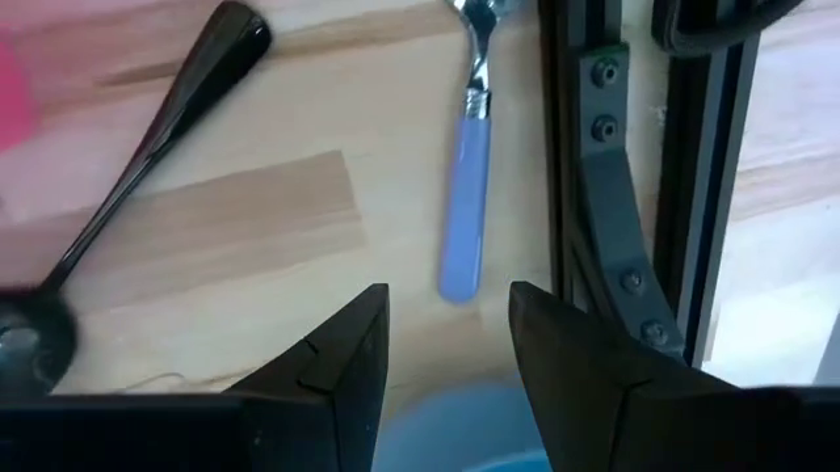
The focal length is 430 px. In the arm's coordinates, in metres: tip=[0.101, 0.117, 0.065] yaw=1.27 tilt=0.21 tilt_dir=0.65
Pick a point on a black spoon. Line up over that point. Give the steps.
Black spoon: at (234, 38)
Going straight down, the gripper lands at: (413, 193)
Gap right in the image ≈ -0.059 m
Gap up in the image ≈ 0.059 m
Image right, in the arm's axes = (cos(yaw), sin(yaw)) = (cos(1.27), sin(1.27)) = (0.296, 0.955)
Image up, in the arm's axes = (-sin(yaw), cos(yaw)) = (-0.955, 0.296)
Move = gap right × image right + gap up × image up = -0.059 × (0.296, 0.955) + 0.059 × (-0.955, 0.296) = (-0.074, -0.039) m
Target = tip + move = (0.101, 0.117) + (-0.074, -0.039) = (0.027, 0.078) m
Length of the move = √((-0.074)² + (-0.039)²) = 0.084 m
Lined up already (within 0.02 m)? 0.084 ≥ 0.02, so no
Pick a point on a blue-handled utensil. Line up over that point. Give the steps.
Blue-handled utensil: at (470, 181)
Going straight down, the gripper lands at: (413, 193)
Gap right in the image ≈ 0.024 m
Gap up in the image ≈ 0.005 m
Image right, in the arm's axes = (cos(yaw), sin(yaw)) = (cos(1.27), sin(1.27)) = (0.296, 0.955)
Image up, in the arm's axes = (-sin(yaw), cos(yaw)) = (-0.955, 0.296)
Move = gap right × image right + gap up × image up = 0.024 × (0.296, 0.955) + 0.005 × (-0.955, 0.296) = (0.002, 0.024) m
Target = tip + move = (0.101, 0.117) + (0.002, 0.024) = (0.103, 0.141) m
Length of the move = √(0.002² + 0.024²) = 0.024 m
Lined up already (within 0.02 m)? 0.024 ≥ 0.02, so no
